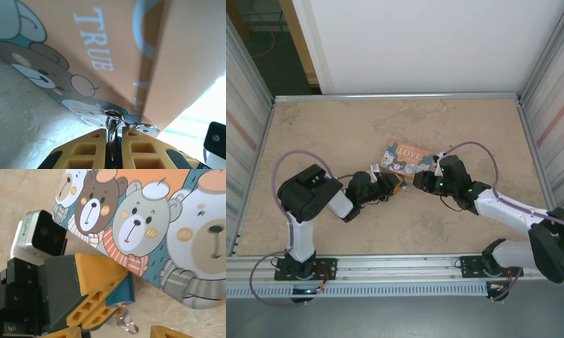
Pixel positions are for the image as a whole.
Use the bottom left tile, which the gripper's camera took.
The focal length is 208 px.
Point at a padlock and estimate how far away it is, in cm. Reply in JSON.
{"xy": [125, 289], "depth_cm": 15.6}
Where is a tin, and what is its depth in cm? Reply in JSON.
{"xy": [184, 225], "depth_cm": 10.1}
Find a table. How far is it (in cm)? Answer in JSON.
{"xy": [211, 331], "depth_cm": 16.0}
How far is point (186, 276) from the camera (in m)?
0.102
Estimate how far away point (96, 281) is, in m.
0.141
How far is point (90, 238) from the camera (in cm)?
14.7
